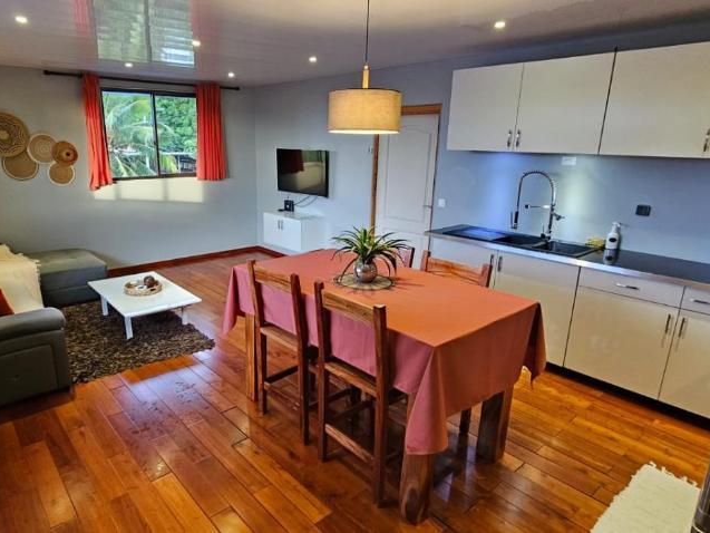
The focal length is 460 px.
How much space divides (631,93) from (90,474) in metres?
3.88

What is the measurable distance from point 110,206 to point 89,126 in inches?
38.3

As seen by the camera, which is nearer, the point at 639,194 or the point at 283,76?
the point at 639,194

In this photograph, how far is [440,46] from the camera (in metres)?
3.73

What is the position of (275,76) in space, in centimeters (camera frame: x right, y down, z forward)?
(-96, -223, 532)

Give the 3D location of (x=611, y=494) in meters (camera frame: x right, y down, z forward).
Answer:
(1.23, 1.12, 2.42)

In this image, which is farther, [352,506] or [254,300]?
[254,300]

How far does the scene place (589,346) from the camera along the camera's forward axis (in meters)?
3.39

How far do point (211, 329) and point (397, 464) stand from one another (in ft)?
7.37

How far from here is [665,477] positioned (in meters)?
2.57

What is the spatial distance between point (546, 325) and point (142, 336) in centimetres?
325

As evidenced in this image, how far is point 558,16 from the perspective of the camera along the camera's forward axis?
2.90 m

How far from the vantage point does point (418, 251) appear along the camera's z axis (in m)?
5.02

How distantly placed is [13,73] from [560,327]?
563 cm

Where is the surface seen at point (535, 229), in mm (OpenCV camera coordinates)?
(1464, -309, 4032)

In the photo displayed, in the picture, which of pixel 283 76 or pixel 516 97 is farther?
pixel 283 76

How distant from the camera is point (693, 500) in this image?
7.93ft

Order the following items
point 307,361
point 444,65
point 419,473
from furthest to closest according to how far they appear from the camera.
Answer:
point 444,65
point 307,361
point 419,473

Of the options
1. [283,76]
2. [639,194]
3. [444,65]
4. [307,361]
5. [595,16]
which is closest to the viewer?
[307,361]

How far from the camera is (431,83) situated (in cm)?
446

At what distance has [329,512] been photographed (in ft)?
7.02

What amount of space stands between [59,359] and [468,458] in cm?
259

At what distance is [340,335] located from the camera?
2.26m
